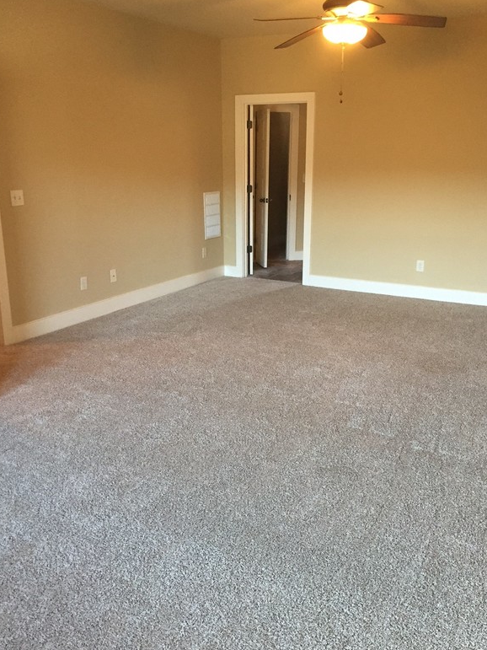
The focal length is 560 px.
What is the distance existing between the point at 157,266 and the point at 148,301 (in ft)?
1.32

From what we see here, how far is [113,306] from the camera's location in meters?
5.53

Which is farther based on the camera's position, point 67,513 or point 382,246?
point 382,246

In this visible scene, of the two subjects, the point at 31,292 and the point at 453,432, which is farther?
the point at 31,292

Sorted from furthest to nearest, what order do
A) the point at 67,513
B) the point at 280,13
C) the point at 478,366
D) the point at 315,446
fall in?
1. the point at 280,13
2. the point at 478,366
3. the point at 315,446
4. the point at 67,513

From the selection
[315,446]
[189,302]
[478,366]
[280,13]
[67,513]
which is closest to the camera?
[67,513]

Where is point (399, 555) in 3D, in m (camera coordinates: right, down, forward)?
(0.61, 0.90, 2.17)

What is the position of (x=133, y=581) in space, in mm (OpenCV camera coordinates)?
(-404, 941, 2051)

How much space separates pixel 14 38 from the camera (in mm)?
4209

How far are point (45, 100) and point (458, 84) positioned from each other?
12.5 ft

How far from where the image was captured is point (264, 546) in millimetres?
2227

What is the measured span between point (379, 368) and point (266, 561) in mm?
2189

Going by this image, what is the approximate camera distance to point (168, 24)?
18.1 feet

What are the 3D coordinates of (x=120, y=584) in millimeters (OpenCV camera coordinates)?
(-449, 945, 2034)

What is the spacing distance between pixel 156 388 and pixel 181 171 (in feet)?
10.5

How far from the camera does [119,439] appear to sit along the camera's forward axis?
10.0ft

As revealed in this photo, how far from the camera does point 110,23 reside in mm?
4950

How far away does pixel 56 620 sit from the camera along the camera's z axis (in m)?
1.88

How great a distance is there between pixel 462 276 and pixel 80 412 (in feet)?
13.7

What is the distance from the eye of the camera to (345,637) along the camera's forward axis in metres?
1.81

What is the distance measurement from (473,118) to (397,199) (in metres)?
1.04

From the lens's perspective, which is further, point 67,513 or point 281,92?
point 281,92

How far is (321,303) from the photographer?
5822 mm
